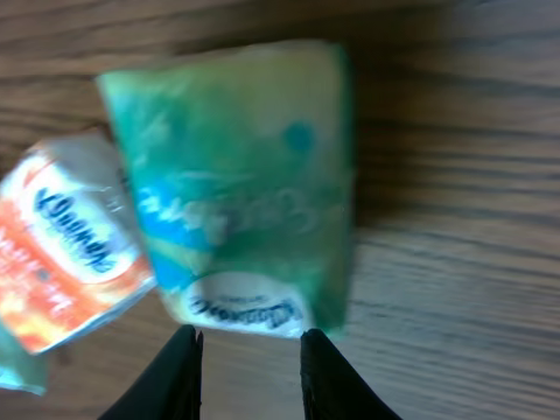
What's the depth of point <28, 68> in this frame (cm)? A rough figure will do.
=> 12
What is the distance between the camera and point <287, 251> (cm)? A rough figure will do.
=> 9
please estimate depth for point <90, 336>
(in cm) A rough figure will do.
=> 17
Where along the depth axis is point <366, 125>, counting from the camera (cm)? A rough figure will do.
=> 10
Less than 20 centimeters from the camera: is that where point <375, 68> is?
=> yes
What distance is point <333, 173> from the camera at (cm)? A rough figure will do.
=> 8
